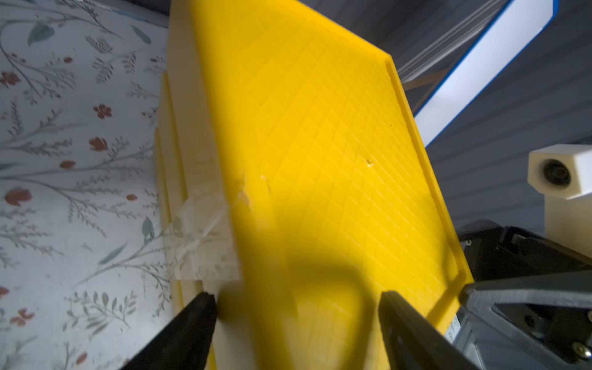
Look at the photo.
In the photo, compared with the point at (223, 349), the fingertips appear higher.
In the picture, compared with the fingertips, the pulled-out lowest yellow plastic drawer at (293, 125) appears higher.
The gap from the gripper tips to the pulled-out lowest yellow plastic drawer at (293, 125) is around 8 centimetres.
